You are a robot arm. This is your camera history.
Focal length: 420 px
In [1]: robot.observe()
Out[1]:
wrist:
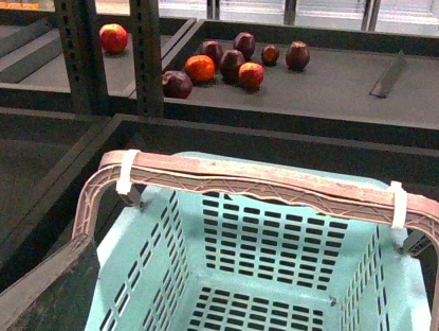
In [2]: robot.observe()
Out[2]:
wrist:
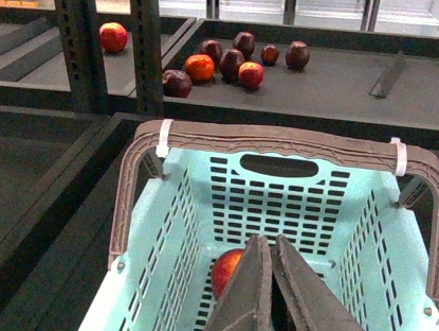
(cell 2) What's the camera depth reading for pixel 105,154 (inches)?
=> About 32.4 in
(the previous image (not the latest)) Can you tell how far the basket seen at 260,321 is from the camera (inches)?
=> About 21.8 in
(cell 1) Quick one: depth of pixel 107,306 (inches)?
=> About 14.0 in
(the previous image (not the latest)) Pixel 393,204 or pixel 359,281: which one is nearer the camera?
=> Pixel 393,204
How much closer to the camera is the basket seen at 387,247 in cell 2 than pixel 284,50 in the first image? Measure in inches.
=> 43.5 in
